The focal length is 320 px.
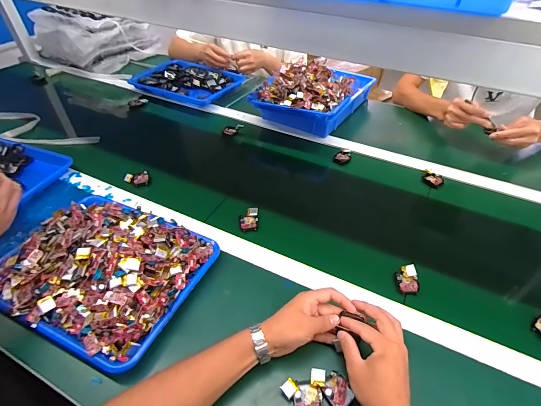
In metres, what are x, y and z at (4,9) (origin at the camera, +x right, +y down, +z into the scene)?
(-0.873, -0.637, 1.124)

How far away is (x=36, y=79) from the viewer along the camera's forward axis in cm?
115.9

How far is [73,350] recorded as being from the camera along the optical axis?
17.80 inches

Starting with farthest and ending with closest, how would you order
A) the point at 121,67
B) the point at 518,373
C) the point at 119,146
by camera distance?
the point at 119,146 > the point at 121,67 > the point at 518,373

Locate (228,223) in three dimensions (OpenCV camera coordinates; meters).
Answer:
(-0.081, 0.042, 0.640)

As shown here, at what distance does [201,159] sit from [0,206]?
1553mm

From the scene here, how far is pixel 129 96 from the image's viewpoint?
49.40 inches

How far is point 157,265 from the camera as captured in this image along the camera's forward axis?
522 mm

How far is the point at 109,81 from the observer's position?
3.782ft

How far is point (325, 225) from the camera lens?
1.067 m

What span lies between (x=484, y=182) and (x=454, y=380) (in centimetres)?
49.7

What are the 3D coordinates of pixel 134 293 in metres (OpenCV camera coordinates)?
(-0.204, 0.138, 0.493)

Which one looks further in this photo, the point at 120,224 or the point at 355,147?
the point at 355,147

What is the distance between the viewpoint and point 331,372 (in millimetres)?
434

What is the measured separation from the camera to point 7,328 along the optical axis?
58.5cm

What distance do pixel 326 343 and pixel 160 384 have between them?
228mm

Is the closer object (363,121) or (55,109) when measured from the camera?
(363,121)

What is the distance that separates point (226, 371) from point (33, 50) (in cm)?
144.4

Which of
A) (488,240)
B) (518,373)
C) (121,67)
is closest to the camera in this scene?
(518,373)

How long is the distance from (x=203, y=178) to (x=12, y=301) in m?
1.599

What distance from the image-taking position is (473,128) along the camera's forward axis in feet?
3.185

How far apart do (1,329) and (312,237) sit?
57.1 cm

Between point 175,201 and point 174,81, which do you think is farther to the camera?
point 174,81
